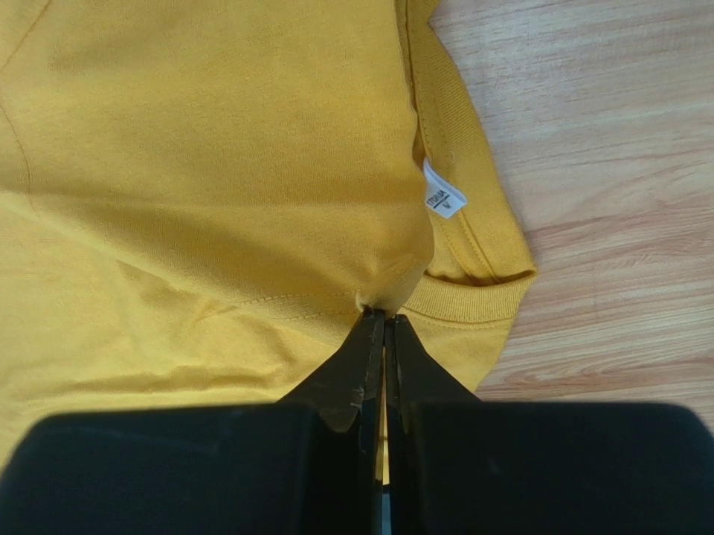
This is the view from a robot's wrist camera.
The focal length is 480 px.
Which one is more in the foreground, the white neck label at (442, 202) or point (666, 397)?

The white neck label at (442, 202)

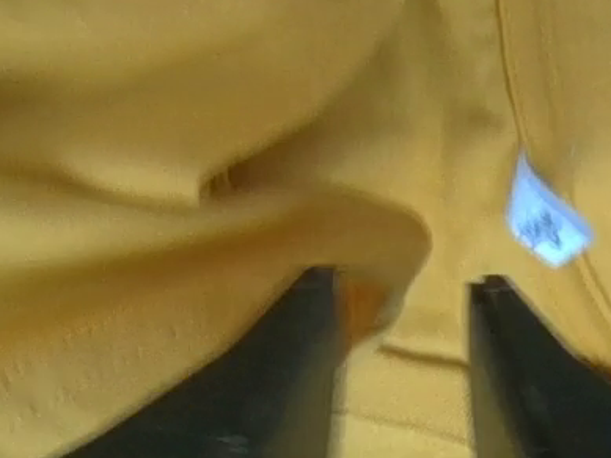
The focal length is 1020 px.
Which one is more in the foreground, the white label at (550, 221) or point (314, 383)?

Point (314, 383)

